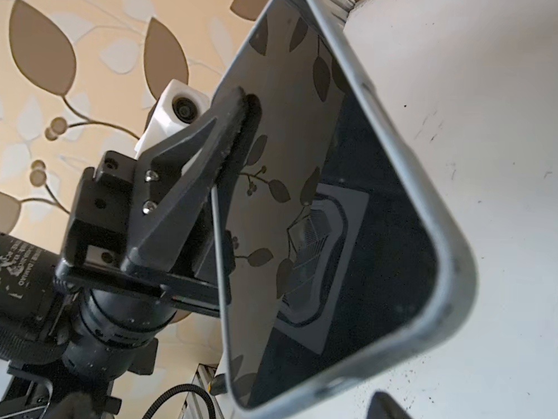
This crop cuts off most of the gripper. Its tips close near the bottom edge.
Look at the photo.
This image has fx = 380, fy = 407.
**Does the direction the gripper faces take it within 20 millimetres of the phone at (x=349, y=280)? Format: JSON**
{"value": false}

